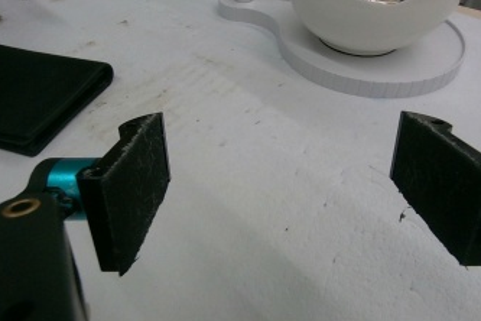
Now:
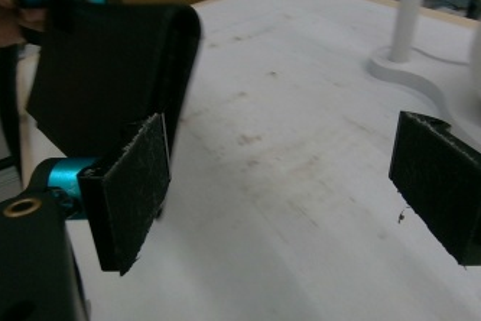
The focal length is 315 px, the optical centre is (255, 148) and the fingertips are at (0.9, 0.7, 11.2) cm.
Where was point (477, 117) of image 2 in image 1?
[302, 40]
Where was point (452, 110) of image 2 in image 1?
[284, 37]
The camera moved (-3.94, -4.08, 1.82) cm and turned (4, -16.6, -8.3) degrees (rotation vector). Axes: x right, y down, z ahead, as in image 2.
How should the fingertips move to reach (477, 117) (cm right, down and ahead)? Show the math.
In image 1: (302, 40)
Lens distortion: small
Without the rotation = (302, 40) rotated by (-4, 16.6, 8.3) degrees = (415, 70)
Disparity in x = 415 - 477 = -62 px
Pixels from centre = 415 - 255 = 160 px
Depth = (focal length * move right - pixels from centre * move ahead) / disparity = (315 * (-3.94) - 160 * 1.82) / (-62) = (-1241.1 - 291.2) / (-62) = -1532.3 / (-62) = 24.7 cm
Right of the camera ~ 17.6 cm
Down from the camera ~ -2.4 cm
Offset = (right, down, depth) - fingertips = (17.6, -2.4, 24.7) - (0.9, 0.7, 11.2) = (16.7, -3.1, 13.5) cm
Between the fingers? no
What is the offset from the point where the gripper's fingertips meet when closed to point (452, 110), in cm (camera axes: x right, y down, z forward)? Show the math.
In image 1: (284, 37)
Lens distortion: small
Without the rotation = (284, 37) rotated by (-4, 16.6, 8.3) degrees = (395, 66)
Disparity in x = 395 - 452 = -57 px
Pixels from centre = 395 - 255 = 140 px
Depth = (focal length * move right - pixels from centre * move ahead) / disparity = (315 * (-3.94) - 140 * 1.82) / (-57) = (-1241.1 - 254.8) / (-57) = -1495.9 / (-57) = 26.2 cm
Right of the camera ~ 16.6 cm
Down from the camera ~ -3.2 cm
Offset = (right, down, depth) - fingertips = (16.6, -3.2, 26.2) - (0.9, 0.7, 11.2) = (15.7, -3.9, 15.0) cm
Between the fingers? no
